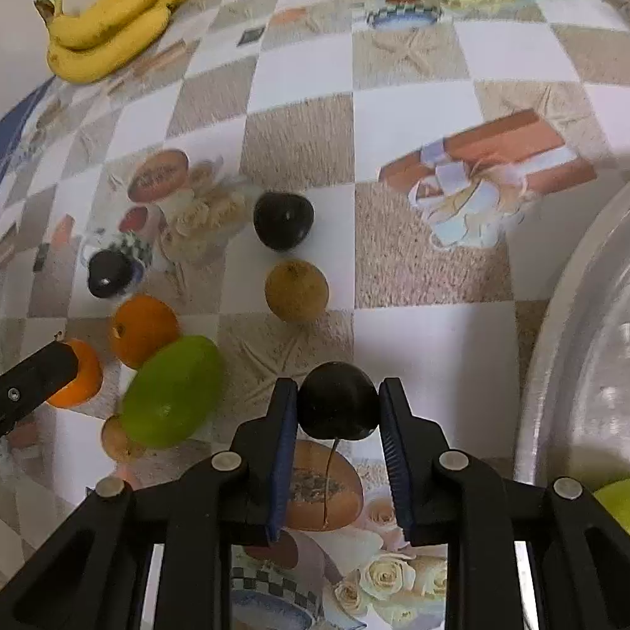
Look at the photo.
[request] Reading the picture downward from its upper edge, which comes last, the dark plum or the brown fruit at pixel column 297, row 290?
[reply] The dark plum
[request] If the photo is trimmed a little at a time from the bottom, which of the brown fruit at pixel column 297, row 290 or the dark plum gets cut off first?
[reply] The dark plum
